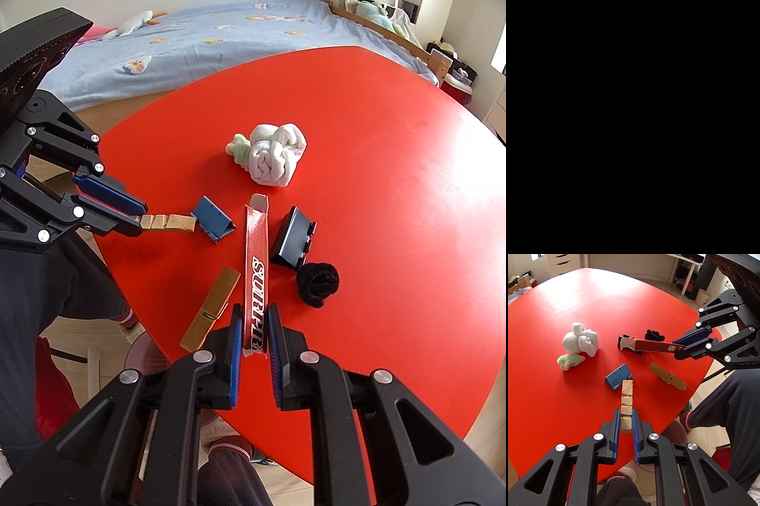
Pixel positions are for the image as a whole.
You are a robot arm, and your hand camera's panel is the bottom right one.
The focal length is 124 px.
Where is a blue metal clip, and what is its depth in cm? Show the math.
Pixel: (618, 376)
Endpoints: (608, 384), (629, 369)
Apparent size = √((629 - 608)² + (384 - 369)²) = 26 px
Actual size ≈ 3.2 cm
Depth = focal length × actual size / apparent size = 124 × 3.2 / 26 = 15.3 cm
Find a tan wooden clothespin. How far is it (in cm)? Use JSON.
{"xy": [668, 377], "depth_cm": 15.9}
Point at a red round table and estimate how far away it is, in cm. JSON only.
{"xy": [544, 387], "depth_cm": 14.9}
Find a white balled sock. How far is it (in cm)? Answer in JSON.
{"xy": [581, 341], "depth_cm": 14.2}
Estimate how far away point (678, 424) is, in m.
0.399
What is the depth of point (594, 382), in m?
0.158
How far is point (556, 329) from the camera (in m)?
0.198
